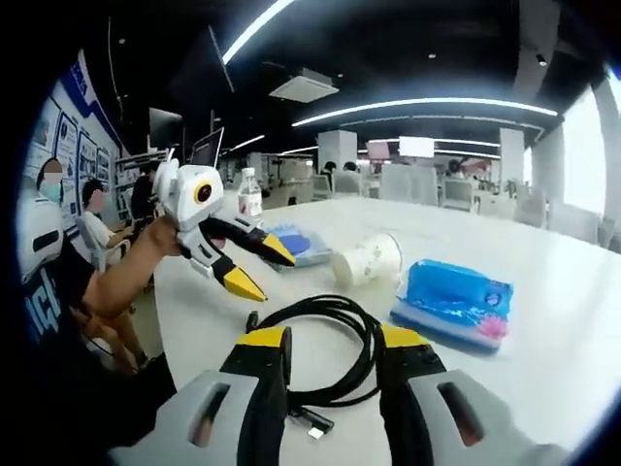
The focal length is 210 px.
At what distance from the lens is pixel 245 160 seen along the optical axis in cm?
483.7

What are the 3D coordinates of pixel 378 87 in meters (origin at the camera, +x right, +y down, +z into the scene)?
(0.907, -2.858, 3.127)

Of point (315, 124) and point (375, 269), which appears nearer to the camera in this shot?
point (375, 269)

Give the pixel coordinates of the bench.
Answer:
[542,360]

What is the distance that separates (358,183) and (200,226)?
3075mm

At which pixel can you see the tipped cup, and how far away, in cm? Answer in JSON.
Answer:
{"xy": [369, 261], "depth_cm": 26.4}

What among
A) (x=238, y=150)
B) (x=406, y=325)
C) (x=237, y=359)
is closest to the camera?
(x=237, y=359)

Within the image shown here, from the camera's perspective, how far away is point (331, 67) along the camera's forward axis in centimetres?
247.1

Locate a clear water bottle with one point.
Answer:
(249,197)

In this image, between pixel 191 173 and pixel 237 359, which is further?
pixel 191 173

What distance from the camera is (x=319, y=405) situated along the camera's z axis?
4.13 inches

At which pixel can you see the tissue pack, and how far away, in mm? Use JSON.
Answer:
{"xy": [455, 299], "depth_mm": 187}

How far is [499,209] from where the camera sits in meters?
2.324

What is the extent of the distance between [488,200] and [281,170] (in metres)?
4.667

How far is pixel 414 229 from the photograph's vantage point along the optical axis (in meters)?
0.573

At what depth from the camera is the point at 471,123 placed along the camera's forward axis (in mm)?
3703

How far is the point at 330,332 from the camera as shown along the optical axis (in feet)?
0.655

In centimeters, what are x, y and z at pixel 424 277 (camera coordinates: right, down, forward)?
(10.5, 4.6, 21.4)

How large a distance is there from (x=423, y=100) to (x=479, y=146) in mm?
2048

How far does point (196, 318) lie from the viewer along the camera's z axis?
201 mm

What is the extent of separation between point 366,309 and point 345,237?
288 mm

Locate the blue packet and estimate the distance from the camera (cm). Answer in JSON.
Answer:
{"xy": [297, 243], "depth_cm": 42.0}

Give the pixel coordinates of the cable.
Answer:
(336,340)
